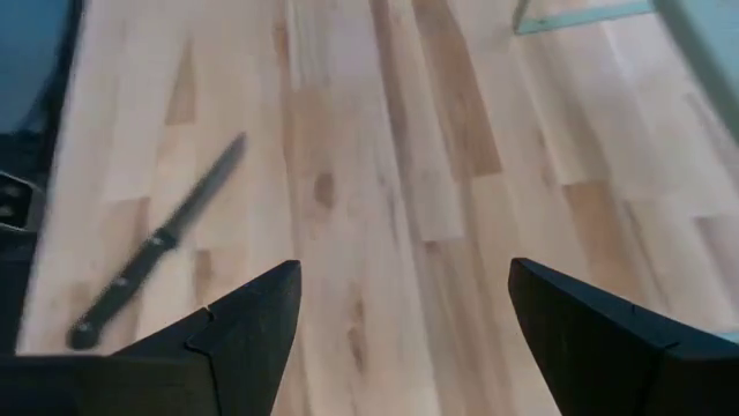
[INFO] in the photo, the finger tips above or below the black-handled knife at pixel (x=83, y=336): Above.
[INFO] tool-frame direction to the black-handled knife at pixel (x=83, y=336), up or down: Down.
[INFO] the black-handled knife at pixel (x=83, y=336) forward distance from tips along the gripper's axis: 5 inches.
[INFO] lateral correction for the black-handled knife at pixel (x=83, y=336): Left.
